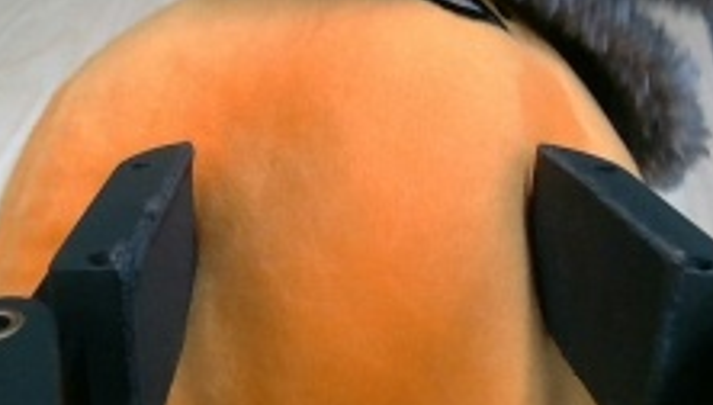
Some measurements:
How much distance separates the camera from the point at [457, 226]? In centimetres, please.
9.0 cm
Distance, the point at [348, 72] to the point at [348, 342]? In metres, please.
0.035 m
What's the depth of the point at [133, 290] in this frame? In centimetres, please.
6.7 cm
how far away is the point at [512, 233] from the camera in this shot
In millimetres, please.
94 mm
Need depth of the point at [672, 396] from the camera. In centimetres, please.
7.4 cm
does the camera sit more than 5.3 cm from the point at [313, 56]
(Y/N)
Y
